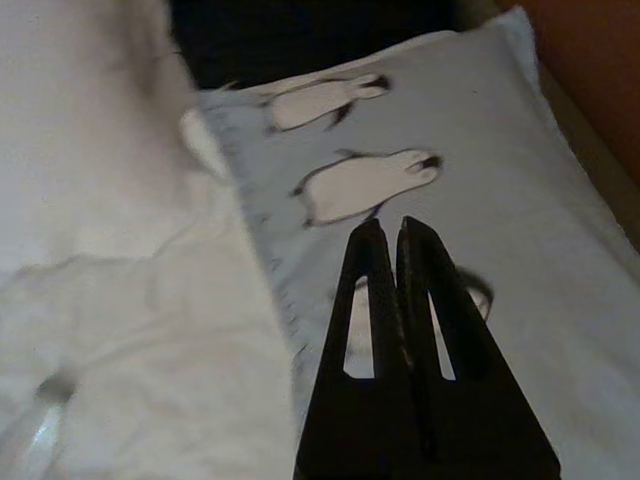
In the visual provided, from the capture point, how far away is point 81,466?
545 mm

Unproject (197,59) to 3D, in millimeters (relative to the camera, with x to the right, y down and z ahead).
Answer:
(-195, -291, 812)

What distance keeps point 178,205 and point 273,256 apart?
0.848ft

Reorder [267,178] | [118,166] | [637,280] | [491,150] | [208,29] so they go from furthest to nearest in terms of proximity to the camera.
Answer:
[208,29]
[118,166]
[267,178]
[491,150]
[637,280]

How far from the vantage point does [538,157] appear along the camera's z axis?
16.66 inches

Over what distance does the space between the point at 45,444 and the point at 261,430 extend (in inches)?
9.39

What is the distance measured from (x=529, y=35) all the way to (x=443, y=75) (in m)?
0.19

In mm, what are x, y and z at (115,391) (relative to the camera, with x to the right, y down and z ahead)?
(-239, 178, 586)

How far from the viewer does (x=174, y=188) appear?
26.99 inches

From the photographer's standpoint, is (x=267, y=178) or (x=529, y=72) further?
(x=529, y=72)

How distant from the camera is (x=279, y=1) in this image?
0.80m

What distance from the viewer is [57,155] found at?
625 millimetres

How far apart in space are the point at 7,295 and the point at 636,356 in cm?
71.0

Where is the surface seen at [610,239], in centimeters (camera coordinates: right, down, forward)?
(23.9, -0.1, 38.2)

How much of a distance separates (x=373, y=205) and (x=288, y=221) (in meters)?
0.09

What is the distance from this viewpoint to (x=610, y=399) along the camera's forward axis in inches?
12.68

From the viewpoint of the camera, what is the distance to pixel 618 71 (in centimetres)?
51.5

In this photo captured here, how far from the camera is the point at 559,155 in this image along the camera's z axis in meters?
0.45

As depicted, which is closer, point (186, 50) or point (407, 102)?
point (407, 102)

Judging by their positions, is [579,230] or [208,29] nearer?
[579,230]

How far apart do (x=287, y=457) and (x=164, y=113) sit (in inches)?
20.37

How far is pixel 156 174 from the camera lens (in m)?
0.67

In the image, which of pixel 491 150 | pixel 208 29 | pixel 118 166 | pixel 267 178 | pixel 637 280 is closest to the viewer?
pixel 637 280
